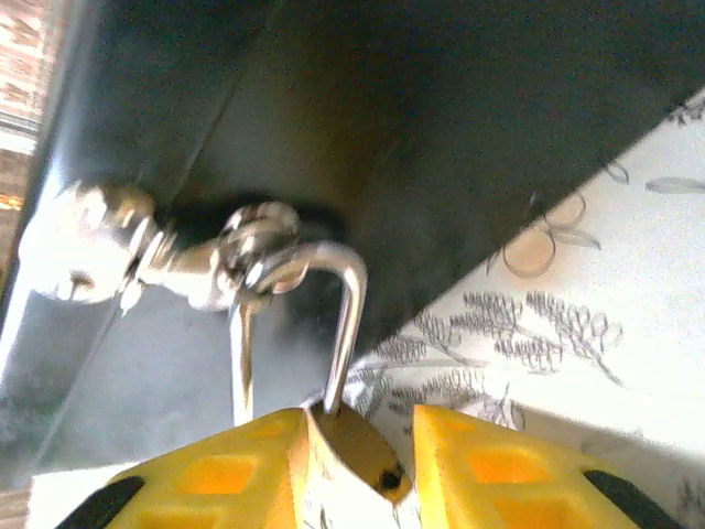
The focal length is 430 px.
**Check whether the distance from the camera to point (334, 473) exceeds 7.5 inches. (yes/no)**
No

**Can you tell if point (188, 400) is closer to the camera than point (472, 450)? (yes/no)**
No

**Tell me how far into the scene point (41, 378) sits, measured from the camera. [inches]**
Approximately 3.0 inches

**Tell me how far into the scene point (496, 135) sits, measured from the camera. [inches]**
Approximately 2.7 inches

